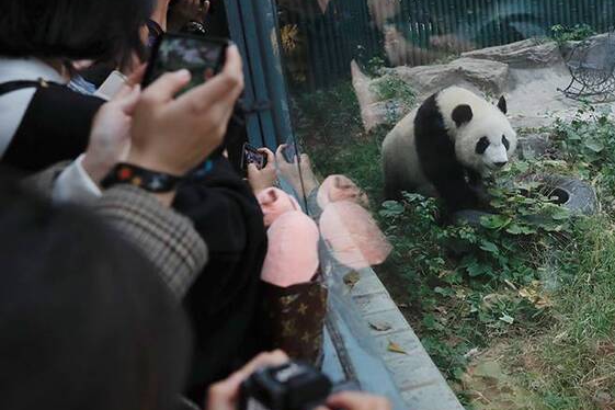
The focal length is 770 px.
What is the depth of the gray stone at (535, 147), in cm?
449.6
